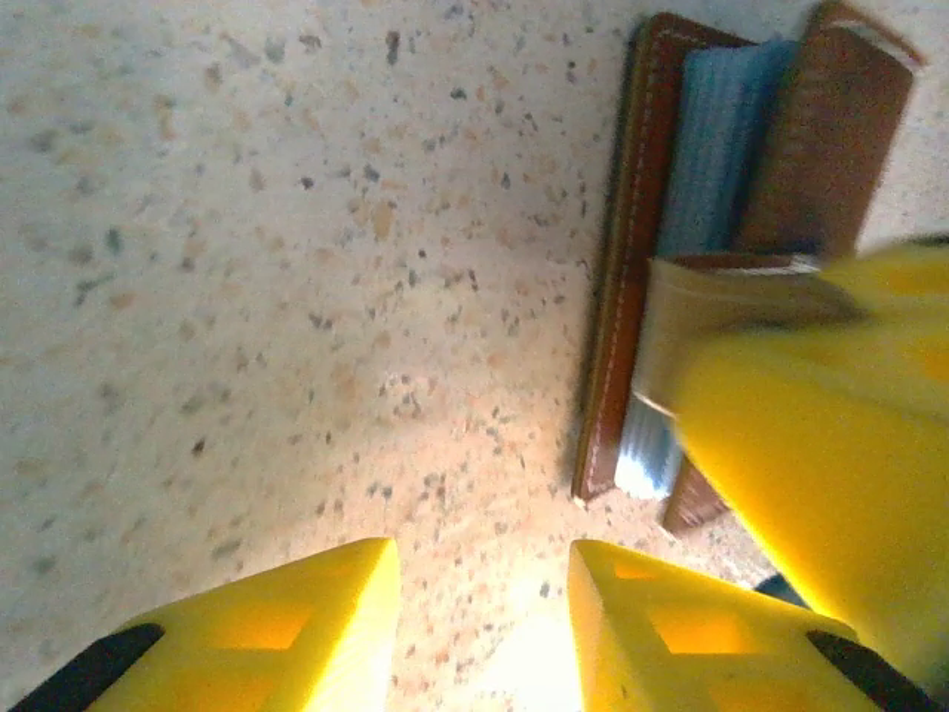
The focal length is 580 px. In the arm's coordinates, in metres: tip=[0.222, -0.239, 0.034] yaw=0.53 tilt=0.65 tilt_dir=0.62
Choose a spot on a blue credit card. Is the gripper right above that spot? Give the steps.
Blue credit card: pixel (724, 150)
Where the gripper would land: (401, 488)
Offset right in the picture ≈ 0.060 m
Offset up in the picture ≈ 0.061 m
Picture right, in the arm's axes = (cos(yaw), sin(yaw)) = (cos(0.53), sin(0.53)) = (0.863, 0.506)
Picture up, in the arm's axes = (-sin(yaw), cos(yaw)) = (-0.506, 0.863)
Move = offset right · picture right + offset up · picture up = 0.060 · (0.863, 0.506) + 0.061 · (-0.506, 0.863) = (0.021, 0.083) m
New position = tip + move = (0.222, -0.239) + (0.021, 0.083) = (0.243, -0.156) m
Distance to move = √(0.021² + 0.083²) = 0.086 m
Lined up (within 0.02 m)? 0.086 ≥ 0.02, so no
